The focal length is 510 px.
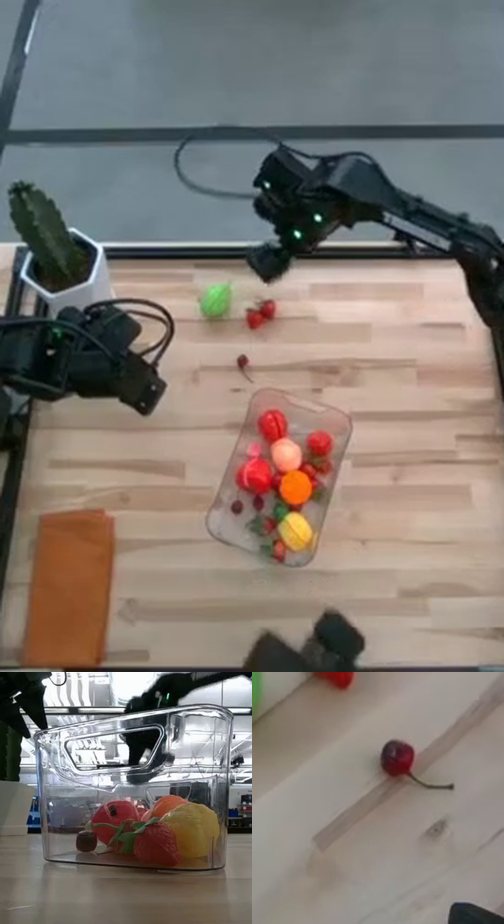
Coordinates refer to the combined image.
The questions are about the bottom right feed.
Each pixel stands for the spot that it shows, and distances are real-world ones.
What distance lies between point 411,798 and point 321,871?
8.0 centimetres

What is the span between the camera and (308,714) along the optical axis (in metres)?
0.37

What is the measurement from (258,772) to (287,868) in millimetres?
72

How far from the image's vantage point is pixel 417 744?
37.2 cm

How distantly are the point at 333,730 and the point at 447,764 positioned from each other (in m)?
0.08

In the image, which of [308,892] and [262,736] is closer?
[308,892]

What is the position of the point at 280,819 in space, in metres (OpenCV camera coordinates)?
(-0.065, 0.014, 0.332)

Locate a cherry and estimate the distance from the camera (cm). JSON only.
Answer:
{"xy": [396, 756], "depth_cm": 34.5}

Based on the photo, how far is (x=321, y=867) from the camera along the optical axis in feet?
1.06

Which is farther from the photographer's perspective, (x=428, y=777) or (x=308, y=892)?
(x=428, y=777)

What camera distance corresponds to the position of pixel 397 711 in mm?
380

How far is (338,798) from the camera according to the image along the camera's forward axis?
13.59 inches

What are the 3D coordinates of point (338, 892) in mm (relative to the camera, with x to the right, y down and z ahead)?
(-25, 60, 319)

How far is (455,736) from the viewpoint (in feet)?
1.24

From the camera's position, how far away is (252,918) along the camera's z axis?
0.30m

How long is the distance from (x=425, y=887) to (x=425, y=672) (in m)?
0.16

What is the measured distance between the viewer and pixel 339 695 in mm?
378
